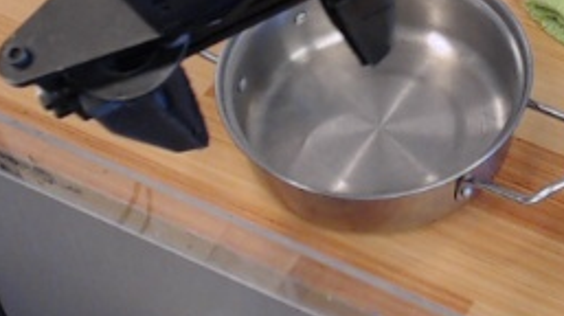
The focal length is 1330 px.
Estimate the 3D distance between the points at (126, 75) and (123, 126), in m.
0.014
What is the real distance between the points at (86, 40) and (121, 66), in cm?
1.8
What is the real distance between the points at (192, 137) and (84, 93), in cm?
4.2
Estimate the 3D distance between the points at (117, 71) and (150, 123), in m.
0.020
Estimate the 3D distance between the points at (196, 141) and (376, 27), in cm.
6.0
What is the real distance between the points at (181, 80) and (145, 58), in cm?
4.5
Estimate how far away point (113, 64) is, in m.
0.321
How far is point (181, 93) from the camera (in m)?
0.361
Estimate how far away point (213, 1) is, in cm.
30.4
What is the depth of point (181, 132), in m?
0.349
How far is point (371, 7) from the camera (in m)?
0.334
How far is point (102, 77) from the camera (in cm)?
32.1
